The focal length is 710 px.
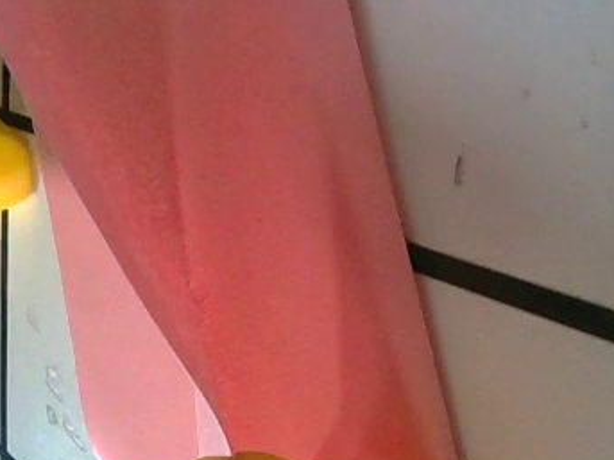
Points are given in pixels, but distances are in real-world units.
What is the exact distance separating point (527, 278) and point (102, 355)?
99 millimetres

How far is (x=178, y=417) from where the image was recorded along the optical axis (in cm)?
14.0

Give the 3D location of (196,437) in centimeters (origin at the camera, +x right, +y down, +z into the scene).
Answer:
(-2.2, 4.1, 13.7)

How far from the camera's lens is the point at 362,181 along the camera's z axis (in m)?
0.10

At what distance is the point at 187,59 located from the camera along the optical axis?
0.12 metres

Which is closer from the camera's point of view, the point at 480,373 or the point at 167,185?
the point at 480,373

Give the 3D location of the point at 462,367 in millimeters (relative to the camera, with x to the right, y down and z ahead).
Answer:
(21, 19, 100)

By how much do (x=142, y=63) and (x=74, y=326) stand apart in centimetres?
7.1

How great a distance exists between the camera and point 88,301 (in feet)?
0.51

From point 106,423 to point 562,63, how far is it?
12.2cm

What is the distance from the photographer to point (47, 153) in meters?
0.16

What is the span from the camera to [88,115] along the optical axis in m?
0.12

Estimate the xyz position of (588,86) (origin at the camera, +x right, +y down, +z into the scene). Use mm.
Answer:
(32, -16, 84)

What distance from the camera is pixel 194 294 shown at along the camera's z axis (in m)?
0.12

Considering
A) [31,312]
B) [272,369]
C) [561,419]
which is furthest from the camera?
[31,312]

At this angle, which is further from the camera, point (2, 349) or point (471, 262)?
point (2, 349)

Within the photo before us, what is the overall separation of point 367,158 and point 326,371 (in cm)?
3.3

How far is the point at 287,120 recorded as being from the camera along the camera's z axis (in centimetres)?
10.8

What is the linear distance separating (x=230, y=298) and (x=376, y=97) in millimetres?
41

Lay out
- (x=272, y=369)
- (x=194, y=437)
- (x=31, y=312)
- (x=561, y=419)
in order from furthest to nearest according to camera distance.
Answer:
(x=31, y=312) > (x=194, y=437) > (x=272, y=369) > (x=561, y=419)

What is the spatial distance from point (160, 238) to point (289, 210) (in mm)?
27

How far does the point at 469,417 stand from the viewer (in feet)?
0.33
